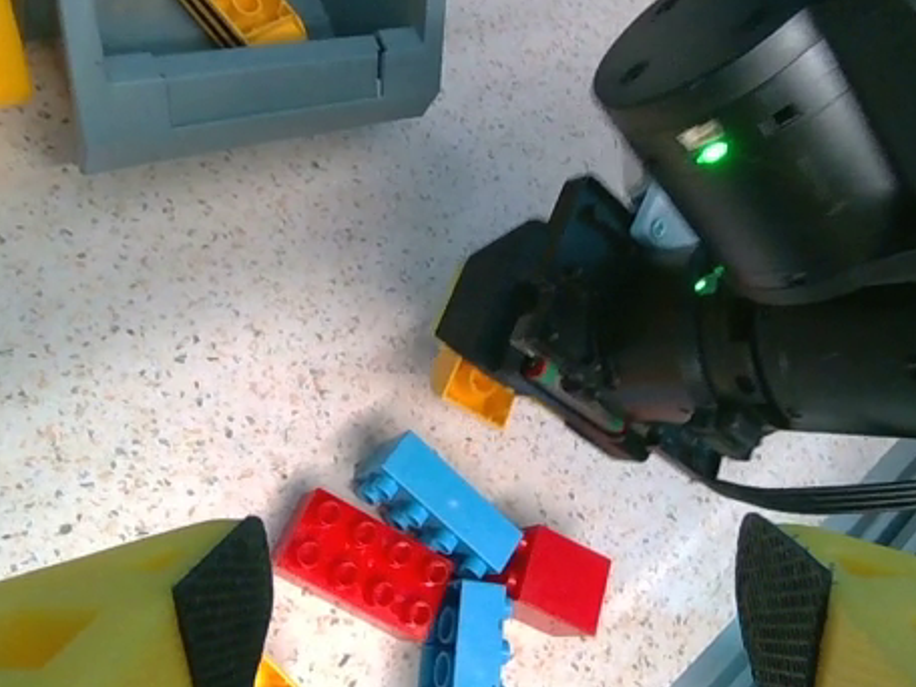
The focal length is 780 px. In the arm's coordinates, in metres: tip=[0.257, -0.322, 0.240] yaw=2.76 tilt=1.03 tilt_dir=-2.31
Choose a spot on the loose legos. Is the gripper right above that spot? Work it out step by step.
Loose legos: pixel (354, 555)
Going straight down, the gripper lands at: (174, 623)
Gap right in the picture ~ 0.056 m
Gap up in the picture ~ 0.026 m
Picture right, in the arm's axes = (cos(yaw), sin(yaw)) = (cos(2.76), sin(2.76)) = (-0.928, 0.372)
Picture up, in the arm's axes = (-sin(yaw), cos(yaw)) = (-0.372, -0.928)
Move = gap right * picture right + gap up * picture up = 0.056 * (-0.928, 0.372) + 0.026 * (-0.372, -0.928) = (-0.062, -0.003) m
Target = tip + move = (0.257, -0.322) + (-0.062, -0.003) = (0.195, -0.325) m
Length of the move = sqrt((-0.062)**2 + (-0.003)**2) = 0.062 m
Lined up (within 0.02 m)? 0.062 >= 0.02, so no
